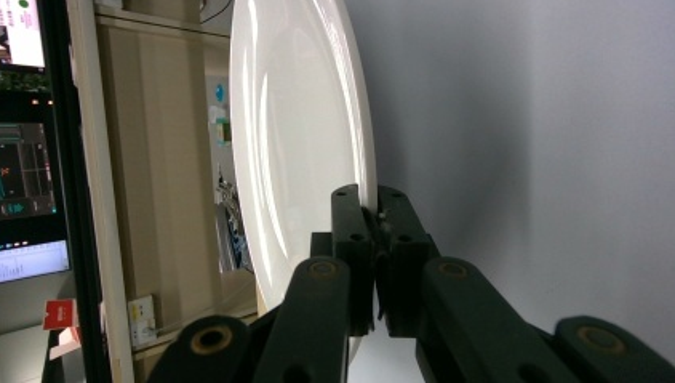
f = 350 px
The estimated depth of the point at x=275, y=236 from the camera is 23.7cm.
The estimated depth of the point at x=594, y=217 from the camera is 9.9cm.
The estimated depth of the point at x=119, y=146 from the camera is 116.0cm.
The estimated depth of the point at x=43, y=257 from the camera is 325.8cm.
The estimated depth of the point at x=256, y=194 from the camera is 25.3cm.
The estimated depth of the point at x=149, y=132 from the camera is 121.5cm.
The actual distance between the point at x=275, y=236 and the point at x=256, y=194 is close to 3.7cm.
